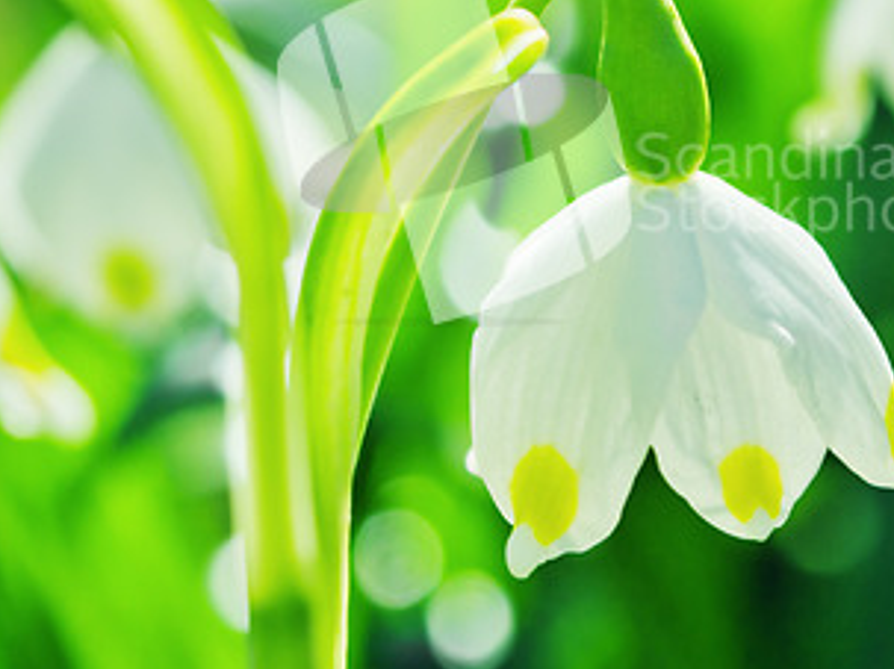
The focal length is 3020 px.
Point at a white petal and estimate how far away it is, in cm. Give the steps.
Position in the image: (579, 366)
Edges: (520, 573), (629, 184)
Span in the image = sqrt((629 - 520)^2 + (573 - 184)^2) = 404 px
True span: about 2.1 cm
Depth = focal length * true span / span in the image = 3020 * 2.1 / 404 = 15.7 cm
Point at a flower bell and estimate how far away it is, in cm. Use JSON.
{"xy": [674, 331], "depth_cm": 15.7}
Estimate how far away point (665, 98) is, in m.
0.16
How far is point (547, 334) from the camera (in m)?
0.16
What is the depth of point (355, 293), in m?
0.15
